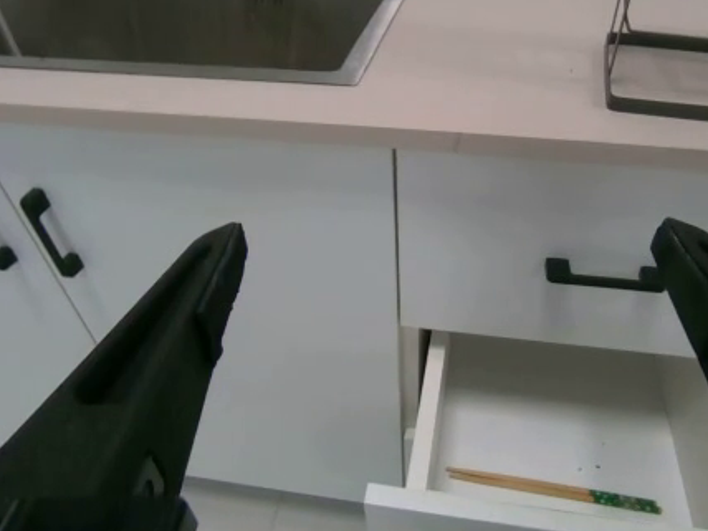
The distance of the point at <171, 68> from the white drawer at <551, 407> is about 23 inches.
The distance of the point at <86, 472> from the point at <464, 465> is about 24 inches.
The distance of the point at <675, 19> from the point at <569, 116> is about 12 inches.
The distance of the point at <462, 439> from the point at <626, 459> is about 8 inches.
From where the picture was taken, the point at <86, 472> is about 3 inches away.
Relative to the camera, the white drawer at <551, 407> sits at a depth of 26 inches.
Measured from the camera, the point at <462, 439> is 26 inches away.
